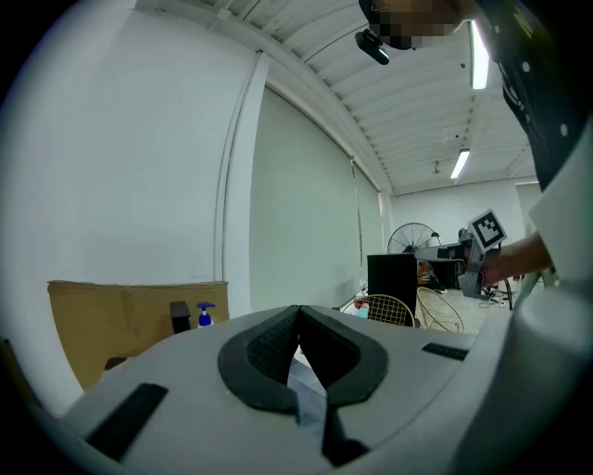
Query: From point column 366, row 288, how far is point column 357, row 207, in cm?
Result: About 124.0 centimetres.
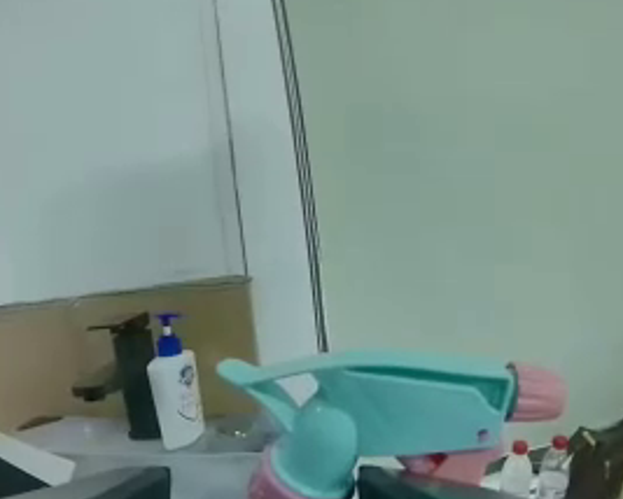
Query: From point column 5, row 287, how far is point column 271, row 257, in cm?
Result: About 51.3 centimetres.
